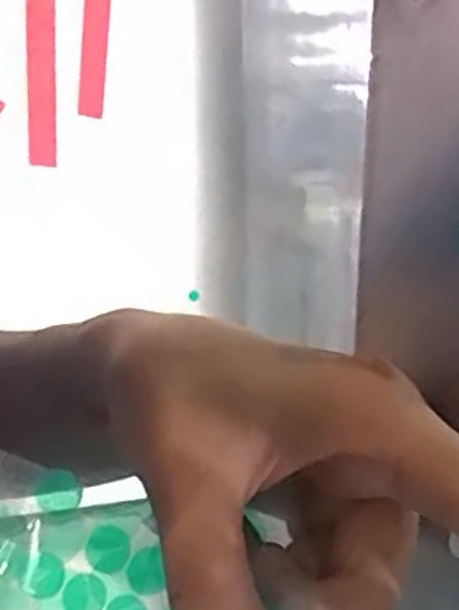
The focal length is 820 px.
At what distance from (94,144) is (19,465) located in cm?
71.1

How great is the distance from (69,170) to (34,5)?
15.6 cm

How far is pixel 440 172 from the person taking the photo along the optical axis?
0.648 ft

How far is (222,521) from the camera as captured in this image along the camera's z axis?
0.597 ft

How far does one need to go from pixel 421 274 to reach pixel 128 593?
0.11 meters

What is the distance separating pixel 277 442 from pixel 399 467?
0.096ft

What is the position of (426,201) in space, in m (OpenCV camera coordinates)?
(0.048, -0.025, 0.201)

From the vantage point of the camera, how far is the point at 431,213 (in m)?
0.20

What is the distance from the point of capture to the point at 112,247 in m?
0.90

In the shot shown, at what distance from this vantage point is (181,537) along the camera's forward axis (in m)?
0.18

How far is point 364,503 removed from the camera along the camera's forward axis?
18.8 cm

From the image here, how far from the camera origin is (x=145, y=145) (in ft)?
2.91

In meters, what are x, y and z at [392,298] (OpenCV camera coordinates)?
(0.043, -0.001, 0.217)

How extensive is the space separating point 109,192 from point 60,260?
0.09 metres

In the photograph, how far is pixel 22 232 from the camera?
3.035ft

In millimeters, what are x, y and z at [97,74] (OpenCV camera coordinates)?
(-128, -224, 874)

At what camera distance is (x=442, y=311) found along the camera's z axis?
20.3 centimetres
